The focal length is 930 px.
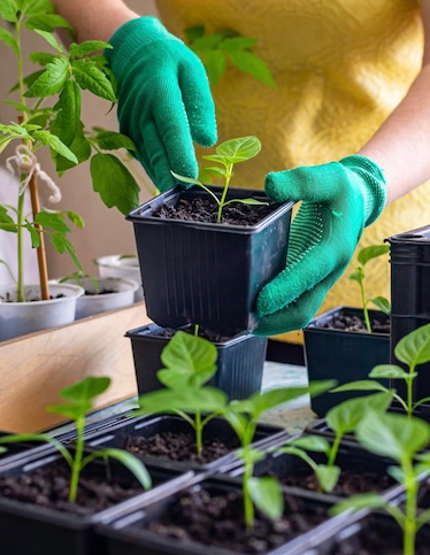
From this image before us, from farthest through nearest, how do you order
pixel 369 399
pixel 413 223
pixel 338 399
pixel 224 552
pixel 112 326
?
pixel 413 223 > pixel 112 326 > pixel 338 399 > pixel 369 399 > pixel 224 552

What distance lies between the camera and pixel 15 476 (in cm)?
74

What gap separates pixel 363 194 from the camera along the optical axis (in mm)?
1025

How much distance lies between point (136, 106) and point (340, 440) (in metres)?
0.54

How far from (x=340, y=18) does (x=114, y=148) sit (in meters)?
0.46

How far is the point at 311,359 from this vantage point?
113cm

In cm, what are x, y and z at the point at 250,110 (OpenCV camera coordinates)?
(6, -27, 154)

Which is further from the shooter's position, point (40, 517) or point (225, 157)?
point (225, 157)

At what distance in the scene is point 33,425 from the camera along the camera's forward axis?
116 centimetres

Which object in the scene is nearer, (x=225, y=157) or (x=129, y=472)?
(x=129, y=472)

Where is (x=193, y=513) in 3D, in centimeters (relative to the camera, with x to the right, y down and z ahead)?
(-1, 17, 66)

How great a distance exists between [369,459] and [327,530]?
0.52ft

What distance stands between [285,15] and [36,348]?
2.15ft

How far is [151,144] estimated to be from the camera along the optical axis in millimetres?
1113

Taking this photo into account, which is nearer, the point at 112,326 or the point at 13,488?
the point at 13,488

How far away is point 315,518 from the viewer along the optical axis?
0.65 metres

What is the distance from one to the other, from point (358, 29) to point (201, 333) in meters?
0.58

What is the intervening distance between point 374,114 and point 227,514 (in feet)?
3.31

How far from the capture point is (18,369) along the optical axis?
1150mm

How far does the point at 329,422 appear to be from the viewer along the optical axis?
0.69m

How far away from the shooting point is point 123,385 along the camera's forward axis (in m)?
1.27

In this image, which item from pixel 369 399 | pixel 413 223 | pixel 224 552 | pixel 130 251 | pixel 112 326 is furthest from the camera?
pixel 130 251

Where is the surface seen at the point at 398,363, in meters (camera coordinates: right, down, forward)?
(0.18, 0.09, 0.94)
